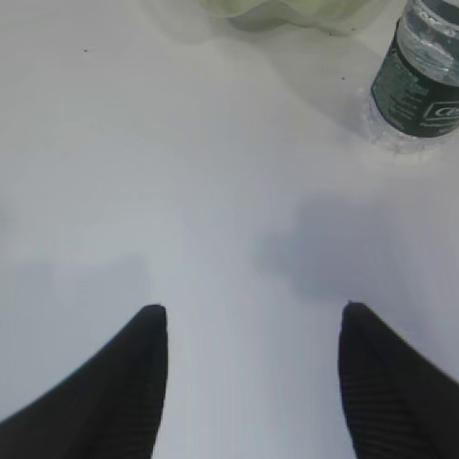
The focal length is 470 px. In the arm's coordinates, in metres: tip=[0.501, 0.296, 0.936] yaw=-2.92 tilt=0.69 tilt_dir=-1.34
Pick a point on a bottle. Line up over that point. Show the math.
Bottle: at (445, 77)
Going straight down, the gripper lands at: (250, 356)
Offset right in the image ≈ 0.095 m
Offset up in the image ≈ 0.131 m
Image right, in the arm's axes = (cos(yaw), sin(yaw)) = (cos(-2.92), sin(-2.92)) = (-0.976, -0.220)
Image up, in the arm's axes = (-sin(yaw), cos(yaw)) = (0.220, -0.976)
Move = offset right × image right + offset up × image up = 0.095 × (-0.976, -0.220) + 0.131 × (0.220, -0.976) = (-0.064, -0.149) m
Target = tip + move = (0.501, 0.296) + (-0.064, -0.149) = (0.437, 0.147) m
Distance to move = √((-0.064)² + (-0.149)²) = 0.162 m
Already lined up (within 0.02 m)? 0.162 ≥ 0.02, so no
